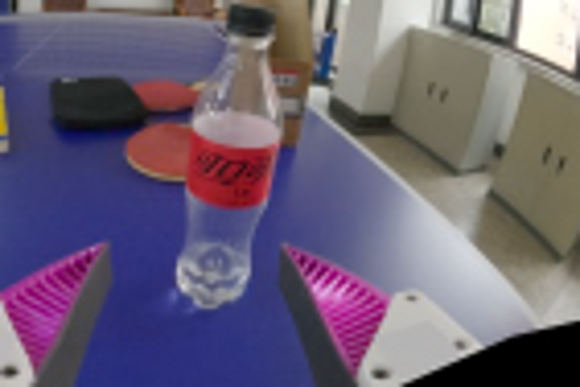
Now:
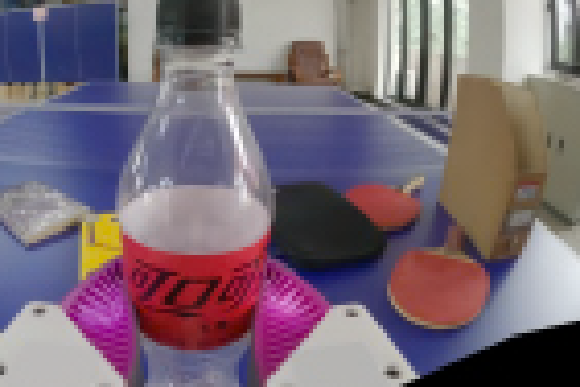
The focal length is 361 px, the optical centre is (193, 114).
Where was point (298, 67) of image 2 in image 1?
[183, 6]
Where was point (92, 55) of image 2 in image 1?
out of view
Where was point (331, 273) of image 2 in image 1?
[88, 133]
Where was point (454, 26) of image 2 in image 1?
out of view
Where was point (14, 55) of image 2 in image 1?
out of view
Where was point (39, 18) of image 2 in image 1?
out of view
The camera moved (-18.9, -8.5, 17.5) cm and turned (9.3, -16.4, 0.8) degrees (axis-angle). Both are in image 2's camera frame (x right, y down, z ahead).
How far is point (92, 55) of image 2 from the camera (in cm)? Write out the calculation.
Same point in image 1: out of view, so can't triangulate
Depth by eye ≈ 594.2 cm
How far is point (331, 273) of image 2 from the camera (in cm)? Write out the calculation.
Same point in image 1: (88, 133)
Lens distortion: too large to triangulate
Depth by eye ≈ 42.5 cm
